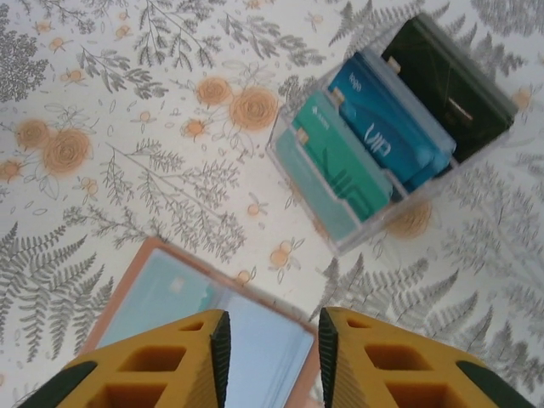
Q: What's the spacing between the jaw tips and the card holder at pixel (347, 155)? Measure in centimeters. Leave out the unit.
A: 14.8
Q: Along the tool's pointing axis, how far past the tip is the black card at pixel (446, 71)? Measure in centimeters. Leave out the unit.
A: 14.1
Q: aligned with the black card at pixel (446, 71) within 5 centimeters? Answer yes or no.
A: No.
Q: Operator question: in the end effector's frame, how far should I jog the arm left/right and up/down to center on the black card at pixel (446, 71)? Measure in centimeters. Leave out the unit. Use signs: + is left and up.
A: -10.2, 5.5
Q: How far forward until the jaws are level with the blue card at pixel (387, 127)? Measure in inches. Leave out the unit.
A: 5.6
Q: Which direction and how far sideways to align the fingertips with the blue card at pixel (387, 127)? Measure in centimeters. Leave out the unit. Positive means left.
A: -7.1
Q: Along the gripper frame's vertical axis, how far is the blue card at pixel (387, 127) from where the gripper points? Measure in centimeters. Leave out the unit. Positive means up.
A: 2.2
